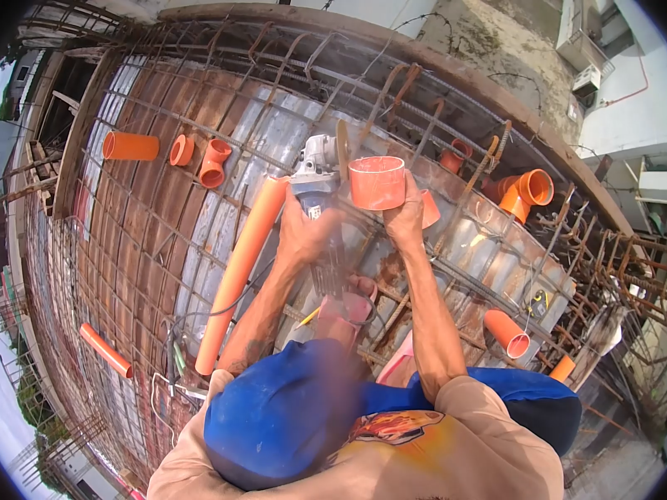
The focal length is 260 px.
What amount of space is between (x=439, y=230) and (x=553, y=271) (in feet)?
1.26

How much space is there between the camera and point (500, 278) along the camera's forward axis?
53.4 cm

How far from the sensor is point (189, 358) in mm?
773

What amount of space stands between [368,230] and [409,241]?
0.20m

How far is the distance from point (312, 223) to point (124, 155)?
69.6cm

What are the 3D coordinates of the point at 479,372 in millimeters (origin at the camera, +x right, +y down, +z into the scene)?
(255, 214, 360)

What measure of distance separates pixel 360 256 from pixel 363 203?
0.812 ft

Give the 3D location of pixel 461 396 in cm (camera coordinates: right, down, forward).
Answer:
(16.2, 18.5, 25.6)

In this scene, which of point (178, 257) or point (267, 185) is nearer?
point (267, 185)

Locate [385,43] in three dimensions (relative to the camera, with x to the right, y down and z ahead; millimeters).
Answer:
(121, -485, 450)

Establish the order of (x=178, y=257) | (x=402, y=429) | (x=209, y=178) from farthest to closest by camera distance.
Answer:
(x=178, y=257) → (x=209, y=178) → (x=402, y=429)

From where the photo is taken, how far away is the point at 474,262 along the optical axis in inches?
21.82

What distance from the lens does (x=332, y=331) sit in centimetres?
51.8

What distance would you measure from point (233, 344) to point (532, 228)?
0.91 meters

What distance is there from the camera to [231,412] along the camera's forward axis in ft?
0.54

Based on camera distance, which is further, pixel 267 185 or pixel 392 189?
pixel 267 185

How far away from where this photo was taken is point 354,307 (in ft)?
1.78

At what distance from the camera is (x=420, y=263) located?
36.6cm

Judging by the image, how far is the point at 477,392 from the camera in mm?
251

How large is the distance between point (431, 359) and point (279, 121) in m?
0.61

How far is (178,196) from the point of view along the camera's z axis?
680 mm

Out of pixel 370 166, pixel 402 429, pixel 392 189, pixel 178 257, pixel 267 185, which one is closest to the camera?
pixel 402 429
